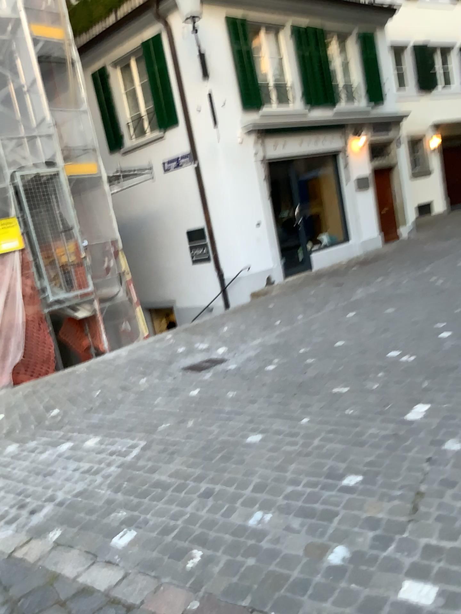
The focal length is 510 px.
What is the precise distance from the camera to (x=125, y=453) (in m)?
3.47

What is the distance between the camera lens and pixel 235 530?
234 centimetres

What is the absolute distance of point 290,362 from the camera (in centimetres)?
477

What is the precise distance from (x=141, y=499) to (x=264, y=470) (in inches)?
27.3

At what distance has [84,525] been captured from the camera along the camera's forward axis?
8.72 feet

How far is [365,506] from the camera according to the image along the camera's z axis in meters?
2.30

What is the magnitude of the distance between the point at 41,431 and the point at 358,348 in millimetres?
2877

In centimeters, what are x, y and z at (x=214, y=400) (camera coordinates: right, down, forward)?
(-13, 82, 416)

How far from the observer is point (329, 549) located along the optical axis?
2066mm

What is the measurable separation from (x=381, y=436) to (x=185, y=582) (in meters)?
1.39

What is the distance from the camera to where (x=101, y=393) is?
492 centimetres

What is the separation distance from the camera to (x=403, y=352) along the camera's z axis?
14.2ft

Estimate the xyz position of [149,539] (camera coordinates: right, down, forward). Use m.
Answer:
(-0.38, 1.13, 2.41)

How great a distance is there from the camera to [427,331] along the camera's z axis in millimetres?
4746

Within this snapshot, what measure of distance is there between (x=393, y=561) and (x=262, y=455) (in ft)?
3.77

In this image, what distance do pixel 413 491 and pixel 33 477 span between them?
242cm

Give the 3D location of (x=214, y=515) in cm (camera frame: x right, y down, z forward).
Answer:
(-8, 105, 249)
